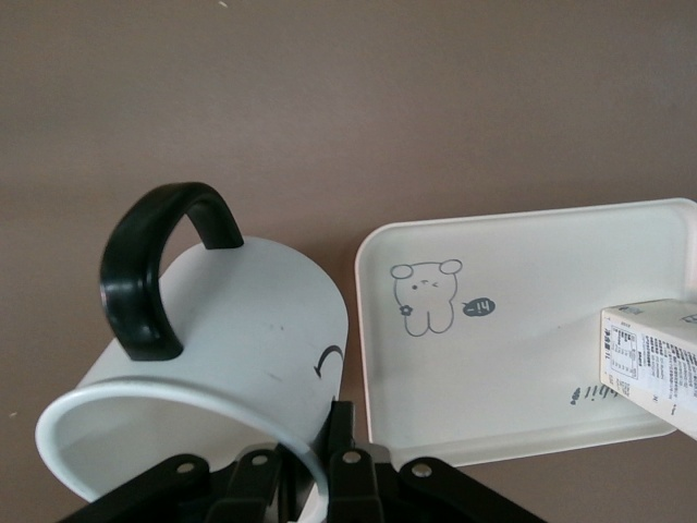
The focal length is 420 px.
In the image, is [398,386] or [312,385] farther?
[398,386]

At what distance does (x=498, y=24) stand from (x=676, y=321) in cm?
26.1

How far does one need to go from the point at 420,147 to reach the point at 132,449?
272 millimetres

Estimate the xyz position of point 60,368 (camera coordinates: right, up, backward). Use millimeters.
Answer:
(-230, -81, -330)

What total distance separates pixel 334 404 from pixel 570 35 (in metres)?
0.34

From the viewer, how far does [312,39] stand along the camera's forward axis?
0.31 m

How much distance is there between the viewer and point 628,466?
0.40 meters

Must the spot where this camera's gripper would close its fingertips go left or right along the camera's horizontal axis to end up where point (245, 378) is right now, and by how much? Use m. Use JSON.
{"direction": "left", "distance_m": 0.020}

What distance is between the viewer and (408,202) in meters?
0.34

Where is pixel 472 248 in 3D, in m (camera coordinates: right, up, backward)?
(0.099, 0.014, -0.346)

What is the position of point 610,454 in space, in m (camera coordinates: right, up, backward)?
(0.247, -0.180, -0.400)

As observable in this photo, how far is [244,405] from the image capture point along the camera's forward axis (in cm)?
11.6

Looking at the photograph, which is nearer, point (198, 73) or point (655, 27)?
point (198, 73)

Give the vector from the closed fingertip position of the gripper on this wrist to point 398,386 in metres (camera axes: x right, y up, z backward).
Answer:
(0.050, -0.040, -0.196)

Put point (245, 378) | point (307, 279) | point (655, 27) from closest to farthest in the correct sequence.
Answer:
1. point (245, 378)
2. point (307, 279)
3. point (655, 27)

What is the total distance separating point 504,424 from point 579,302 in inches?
5.02

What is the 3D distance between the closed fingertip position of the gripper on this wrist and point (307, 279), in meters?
0.06

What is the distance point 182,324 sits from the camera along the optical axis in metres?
0.13

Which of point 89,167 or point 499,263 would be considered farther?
point 499,263

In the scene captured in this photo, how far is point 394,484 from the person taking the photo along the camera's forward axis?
111 mm

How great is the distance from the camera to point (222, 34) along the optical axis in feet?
0.98

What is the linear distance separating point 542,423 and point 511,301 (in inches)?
4.85

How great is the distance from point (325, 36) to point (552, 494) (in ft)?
1.48

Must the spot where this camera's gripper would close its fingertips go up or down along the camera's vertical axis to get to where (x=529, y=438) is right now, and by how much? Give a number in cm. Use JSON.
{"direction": "down", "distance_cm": 9.5}

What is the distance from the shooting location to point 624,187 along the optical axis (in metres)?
0.35

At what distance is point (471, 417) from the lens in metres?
0.37

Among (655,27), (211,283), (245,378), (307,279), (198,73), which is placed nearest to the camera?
(245,378)
